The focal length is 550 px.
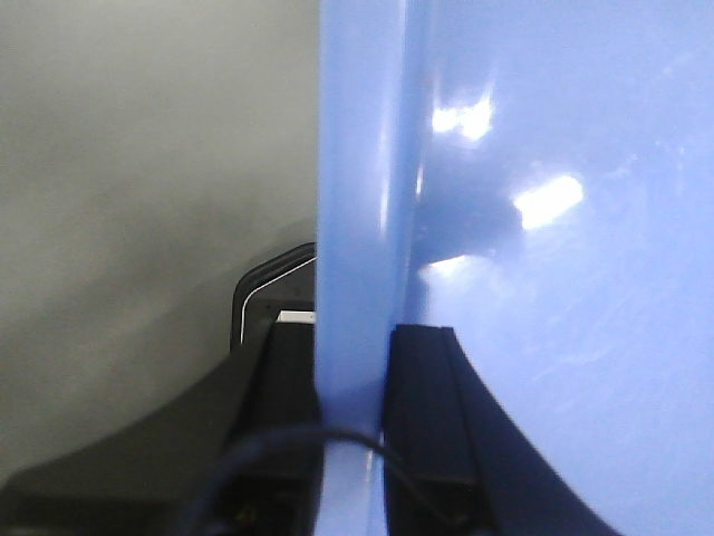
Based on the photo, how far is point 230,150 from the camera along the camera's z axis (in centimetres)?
98.0

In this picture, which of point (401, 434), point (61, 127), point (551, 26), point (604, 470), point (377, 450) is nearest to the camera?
point (401, 434)

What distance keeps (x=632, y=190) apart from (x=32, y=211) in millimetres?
973

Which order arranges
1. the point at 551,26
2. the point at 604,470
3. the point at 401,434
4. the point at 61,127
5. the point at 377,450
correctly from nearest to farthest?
the point at 401,434 → the point at 377,450 → the point at 551,26 → the point at 604,470 → the point at 61,127

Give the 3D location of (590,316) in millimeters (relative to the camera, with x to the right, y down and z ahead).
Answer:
(66, 19, 148)

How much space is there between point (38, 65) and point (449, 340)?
43.21 inches

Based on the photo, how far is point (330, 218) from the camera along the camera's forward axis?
0.092 m

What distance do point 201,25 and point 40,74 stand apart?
0.973 ft

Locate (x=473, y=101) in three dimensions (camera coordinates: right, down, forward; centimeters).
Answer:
(3.1, -3.4, 13.3)

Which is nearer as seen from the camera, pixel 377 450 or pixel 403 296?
pixel 377 450

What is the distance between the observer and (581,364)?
0.154 meters

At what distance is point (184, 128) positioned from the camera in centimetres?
98.8

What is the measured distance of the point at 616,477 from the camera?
166 mm

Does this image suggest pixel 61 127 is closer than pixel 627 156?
No

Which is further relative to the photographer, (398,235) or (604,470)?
(604,470)

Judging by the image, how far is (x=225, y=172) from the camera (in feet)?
3.165

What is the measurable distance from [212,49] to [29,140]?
0.357 meters

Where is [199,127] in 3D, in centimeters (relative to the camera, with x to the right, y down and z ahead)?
(-26.0, -21.0, 100.2)

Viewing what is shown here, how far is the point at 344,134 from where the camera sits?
90 millimetres

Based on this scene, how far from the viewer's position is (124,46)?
101.0 cm

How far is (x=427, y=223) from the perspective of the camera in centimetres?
14.1

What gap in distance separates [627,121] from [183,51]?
102.2cm
